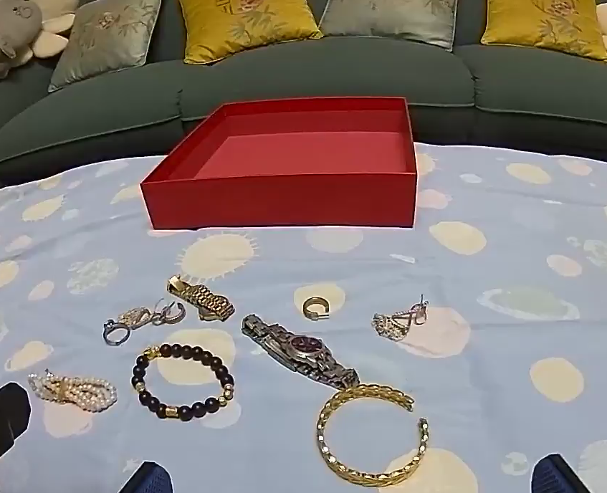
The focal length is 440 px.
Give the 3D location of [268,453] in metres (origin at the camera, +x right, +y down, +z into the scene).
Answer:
(-0.019, 0.103, 0.205)

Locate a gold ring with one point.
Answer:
(314, 308)

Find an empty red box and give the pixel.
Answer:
(287,165)

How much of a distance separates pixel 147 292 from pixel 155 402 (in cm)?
11.4

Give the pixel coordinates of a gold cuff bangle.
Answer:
(373,437)

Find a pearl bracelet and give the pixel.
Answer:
(74,390)

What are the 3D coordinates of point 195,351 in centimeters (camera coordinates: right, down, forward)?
(-6.8, 6.3, 26.4)

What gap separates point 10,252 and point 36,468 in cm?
30.7

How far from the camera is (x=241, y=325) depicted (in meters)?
0.28

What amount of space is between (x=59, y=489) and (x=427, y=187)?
393 mm

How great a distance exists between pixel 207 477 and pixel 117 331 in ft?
0.47

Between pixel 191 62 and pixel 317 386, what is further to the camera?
pixel 191 62

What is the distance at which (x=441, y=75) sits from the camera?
95.4 cm

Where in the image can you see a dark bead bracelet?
(183, 381)

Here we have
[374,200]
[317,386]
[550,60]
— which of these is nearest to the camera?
[317,386]

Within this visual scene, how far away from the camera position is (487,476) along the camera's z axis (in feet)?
0.58

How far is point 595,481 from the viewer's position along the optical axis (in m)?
0.16

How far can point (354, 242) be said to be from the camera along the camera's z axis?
0.35 m

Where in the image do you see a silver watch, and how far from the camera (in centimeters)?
[302, 351], 25.5 centimeters

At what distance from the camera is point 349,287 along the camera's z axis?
1.003 feet

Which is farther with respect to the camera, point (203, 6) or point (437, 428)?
point (203, 6)

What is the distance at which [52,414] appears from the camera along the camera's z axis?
0.24 m

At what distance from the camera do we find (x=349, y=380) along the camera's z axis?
23.7 centimetres
